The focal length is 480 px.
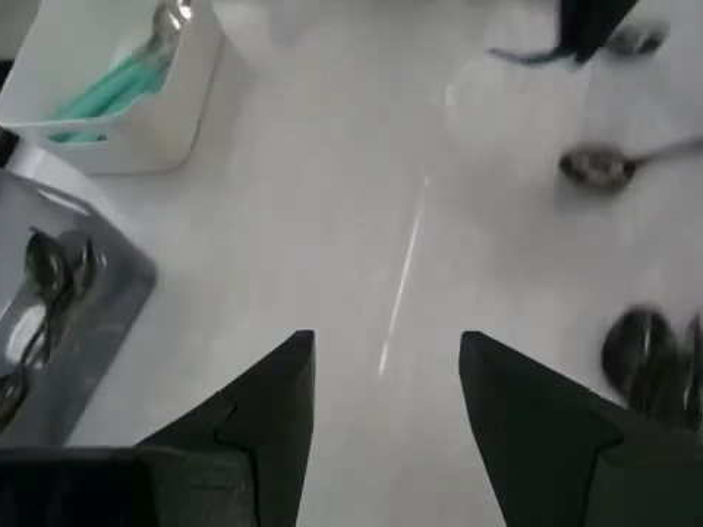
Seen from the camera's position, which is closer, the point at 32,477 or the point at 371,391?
the point at 32,477

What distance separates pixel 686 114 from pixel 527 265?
0.156 meters

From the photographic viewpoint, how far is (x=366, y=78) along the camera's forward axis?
1.335 ft

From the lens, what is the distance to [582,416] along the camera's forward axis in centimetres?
6.6

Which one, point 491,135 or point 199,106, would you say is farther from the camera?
point 199,106

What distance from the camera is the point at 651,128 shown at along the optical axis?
1.083 feet

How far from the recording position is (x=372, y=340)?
1.041ft

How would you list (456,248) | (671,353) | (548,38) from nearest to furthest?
(671,353) → (456,248) → (548,38)

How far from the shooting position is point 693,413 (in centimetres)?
24.6

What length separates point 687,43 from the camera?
0.350 metres

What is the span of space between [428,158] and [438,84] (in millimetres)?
72

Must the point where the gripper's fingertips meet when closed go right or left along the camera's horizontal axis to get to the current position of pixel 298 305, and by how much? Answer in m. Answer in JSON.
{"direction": "left", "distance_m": 0.047}

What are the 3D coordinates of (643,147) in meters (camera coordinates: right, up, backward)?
(0.201, 0.080, -0.326)

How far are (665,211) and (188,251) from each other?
343mm

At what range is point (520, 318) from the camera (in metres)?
0.301

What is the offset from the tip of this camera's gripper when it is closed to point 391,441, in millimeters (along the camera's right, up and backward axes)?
(16, -89, -181)

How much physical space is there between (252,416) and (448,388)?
24.8cm

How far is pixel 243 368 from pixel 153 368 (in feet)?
0.240

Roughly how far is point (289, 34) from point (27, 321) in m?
0.342

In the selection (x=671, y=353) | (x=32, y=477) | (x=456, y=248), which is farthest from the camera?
(x=456, y=248)

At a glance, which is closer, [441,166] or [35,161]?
[441,166]

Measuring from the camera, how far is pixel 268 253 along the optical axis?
36.1 centimetres

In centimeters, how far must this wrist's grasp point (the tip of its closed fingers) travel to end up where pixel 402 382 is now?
20.2

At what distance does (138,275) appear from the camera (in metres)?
0.358

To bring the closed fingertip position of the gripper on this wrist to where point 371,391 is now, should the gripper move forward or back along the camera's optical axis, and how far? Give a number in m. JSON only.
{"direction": "forward", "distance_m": 0.195}

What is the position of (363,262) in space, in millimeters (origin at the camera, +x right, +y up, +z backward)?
(9, 1, -340)

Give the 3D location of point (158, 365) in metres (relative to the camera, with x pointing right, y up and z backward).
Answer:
(-0.142, -0.075, -0.347)
